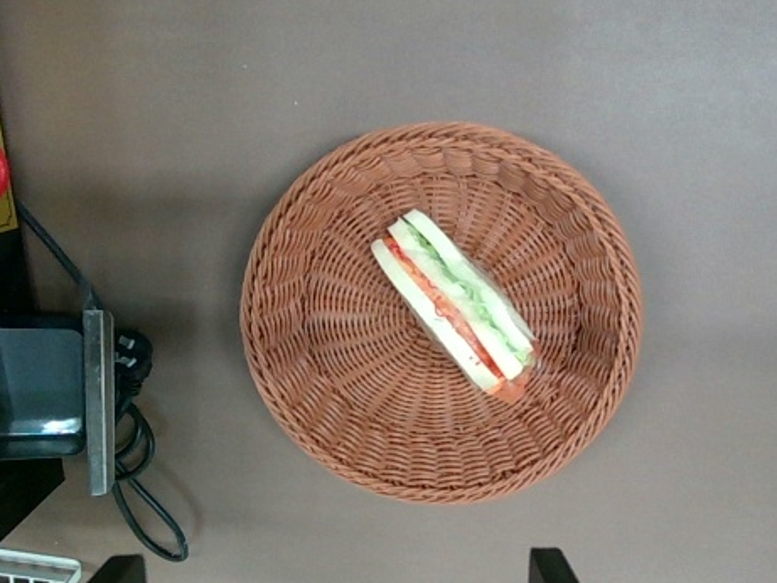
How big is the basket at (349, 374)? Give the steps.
Actual span ≈ 29.0 cm
Edge pixels: (241, 313), (641, 313)
Span in the image = 641 - 241 = 400 px
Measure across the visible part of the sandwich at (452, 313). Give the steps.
Actual span ≈ 5.1 cm
Edge pixels: (431, 332), (490, 282)
Span in the image = sqrt((490 - 431)^2 + (332 - 282)^2) = 77 px
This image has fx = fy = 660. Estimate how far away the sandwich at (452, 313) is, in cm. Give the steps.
Distance = focal length * actual span / span in the image = 660 * 5.1 / 77 = 43.7 cm
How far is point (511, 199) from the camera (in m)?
0.485
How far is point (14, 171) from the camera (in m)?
0.508
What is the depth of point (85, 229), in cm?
52.2
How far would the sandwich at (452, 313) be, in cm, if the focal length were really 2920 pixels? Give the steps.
Distance = focal length * actual span / span in the image = 2920 * 5.1 / 77 = 193.4 cm
